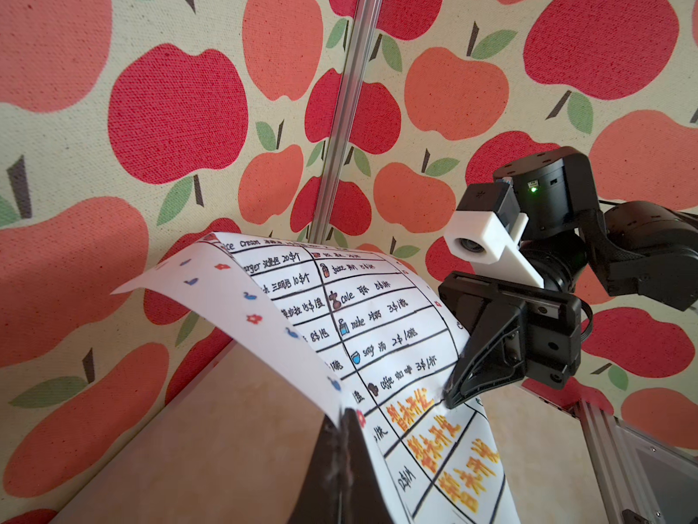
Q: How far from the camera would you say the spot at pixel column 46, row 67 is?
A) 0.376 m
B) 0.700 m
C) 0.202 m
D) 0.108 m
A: C
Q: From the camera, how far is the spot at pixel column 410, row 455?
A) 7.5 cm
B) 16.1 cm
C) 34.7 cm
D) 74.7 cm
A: B
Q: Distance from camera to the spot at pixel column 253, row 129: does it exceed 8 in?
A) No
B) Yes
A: B
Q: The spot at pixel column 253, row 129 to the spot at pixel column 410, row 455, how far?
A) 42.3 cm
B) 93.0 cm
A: A
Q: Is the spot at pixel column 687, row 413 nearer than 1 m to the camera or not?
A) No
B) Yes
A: B
